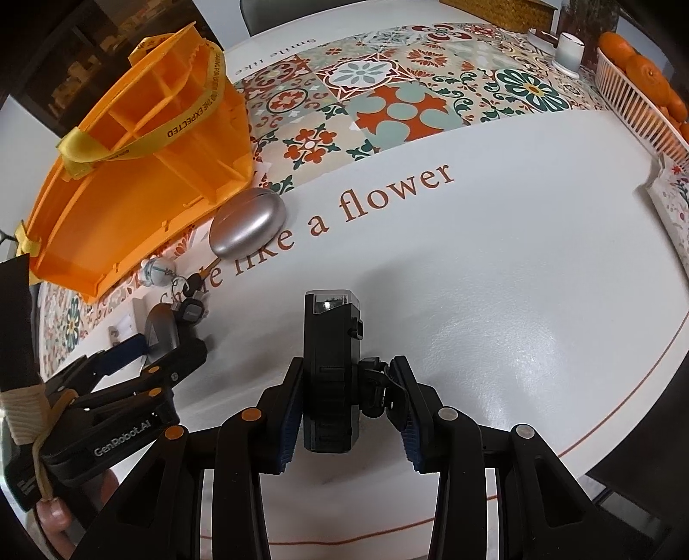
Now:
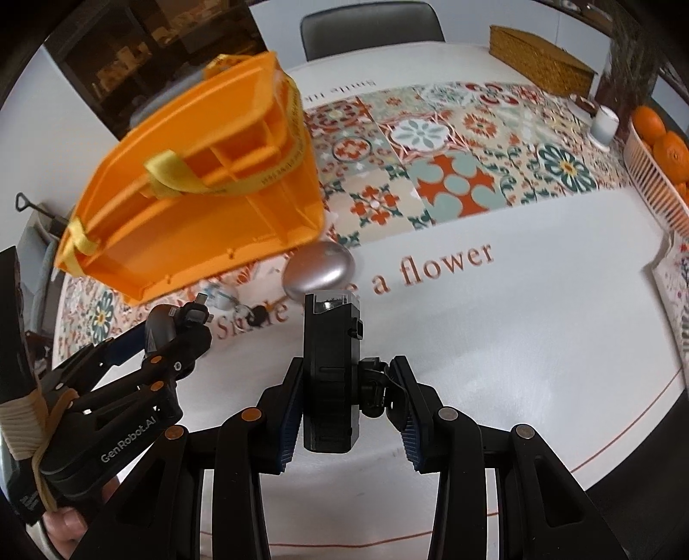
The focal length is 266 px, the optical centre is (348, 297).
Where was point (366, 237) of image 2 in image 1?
[300, 178]
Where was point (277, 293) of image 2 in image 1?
[210, 256]
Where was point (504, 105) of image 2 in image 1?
[454, 40]
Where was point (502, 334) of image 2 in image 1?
[476, 265]
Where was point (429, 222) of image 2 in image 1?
[371, 151]
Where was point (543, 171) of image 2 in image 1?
[504, 92]
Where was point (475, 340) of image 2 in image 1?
[441, 274]
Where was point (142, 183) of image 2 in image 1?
[60, 168]
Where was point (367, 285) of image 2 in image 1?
[303, 228]
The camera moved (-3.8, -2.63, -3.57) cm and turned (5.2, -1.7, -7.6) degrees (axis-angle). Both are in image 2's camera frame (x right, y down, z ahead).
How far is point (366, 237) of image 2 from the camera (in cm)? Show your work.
Match in image 1: (300, 178)
Lens distortion: too large to triangulate
Estimated depth ~ 24.5 cm
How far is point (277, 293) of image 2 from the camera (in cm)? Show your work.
Match in image 1: (210, 256)
Lens distortion: too large to triangulate
Estimated depth ~ 24.3 cm
